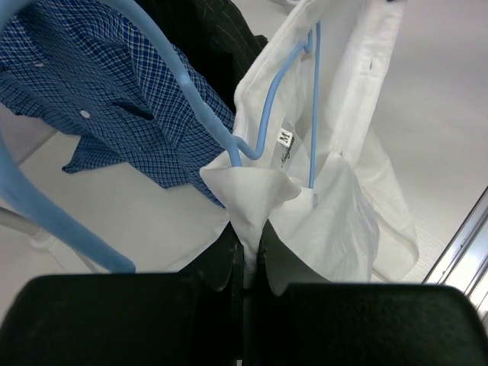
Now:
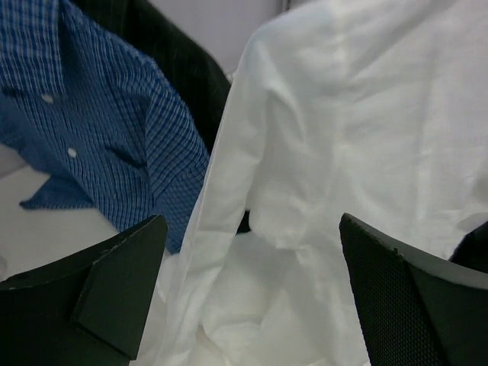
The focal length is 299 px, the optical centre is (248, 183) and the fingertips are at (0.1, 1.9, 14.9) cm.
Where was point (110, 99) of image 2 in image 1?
[89, 53]
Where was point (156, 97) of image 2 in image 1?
[132, 42]
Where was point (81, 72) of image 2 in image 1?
[48, 25]
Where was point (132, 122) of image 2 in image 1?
[124, 73]
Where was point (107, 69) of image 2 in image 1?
[70, 19]
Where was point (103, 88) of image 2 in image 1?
[76, 42]
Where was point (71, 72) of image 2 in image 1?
[40, 27]
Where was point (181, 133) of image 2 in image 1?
[175, 78]
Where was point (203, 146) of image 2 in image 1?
[206, 88]
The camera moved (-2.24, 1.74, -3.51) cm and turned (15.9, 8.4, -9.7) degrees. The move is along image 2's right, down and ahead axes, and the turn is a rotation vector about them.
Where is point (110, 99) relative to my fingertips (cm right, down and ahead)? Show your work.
Same point in image 1: (89, 53)
Lens distortion: small
Without the rotation = (89, 53) rotated by (-15.9, -8.4, 9.7) degrees = (64, 109)
Parallax in x = 64 - 110 = -46 px
Pixels from centre = 64 - 248 = -184 px
Depth = (focal length × move right - pixels from centre × move ahead) / parallax = (299 × (-2.24) - (-184) × (-3.51)) / (-46) = (-669.76 - 645.84) / (-46) = -1315.6 / (-46) = 28.6 cm
Right of the camera ≈ -13.4 cm
Down from the camera ≈ -8.2 cm
From the fingertips = (right, down, depth) - fingertips = (-13.4, -8.2, 28.6) - (0.1, 1.9, 14.9) = (-13.5, -10.1, 13.7) cm
Would the fingertips close on that exact spot? no
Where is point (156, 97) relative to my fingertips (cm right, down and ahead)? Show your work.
Same point in image 1: (132, 42)
Lens distortion: small
Without the rotation = (132, 42) rotated by (-15.9, -8.4, 9.7) degrees = (111, 108)
Parallax in x = 111 - 156 = -45 px
Pixels from centre = 111 - 248 = -137 px
Depth = (focal length × move right - pixels from centre × move ahead) / parallax = (299 × (-2.24) - (-137) × (-3.51)) / (-45) = (-669.76 - 480.87) / (-45) = -1150.63 / (-45) = 25.6 cm
Right of the camera = (x - centre x) × depth / focal length = (156 - 248) × 25.6 / 299 = -7.9 cm
Down from the camera = (y - centre y) × depth / focal length = (97 - 183) × 25.6 / 299 = -7.4 cm
From the fingertips = (right, down, depth) - fingertips = (-7.9, -7.4, 25.6) - (0.1, 1.9, 14.9) = (-8.0, -9.3, 10.7) cm
Would the fingertips close on that exact spot? no
